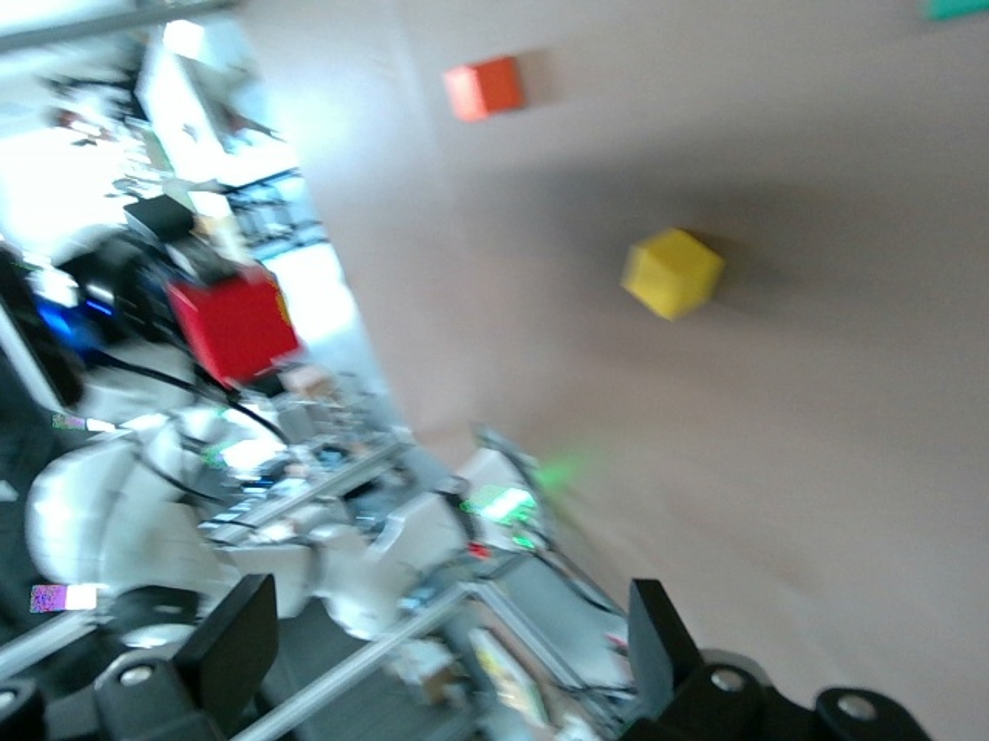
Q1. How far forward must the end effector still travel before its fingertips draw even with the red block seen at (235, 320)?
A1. 19.2 centimeters

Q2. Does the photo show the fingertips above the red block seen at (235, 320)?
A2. no

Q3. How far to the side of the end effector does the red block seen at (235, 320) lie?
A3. left 14.0 centimeters

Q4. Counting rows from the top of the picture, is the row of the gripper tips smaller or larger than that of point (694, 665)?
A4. smaller

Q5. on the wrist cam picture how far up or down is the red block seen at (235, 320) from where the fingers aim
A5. up 6.9 centimeters

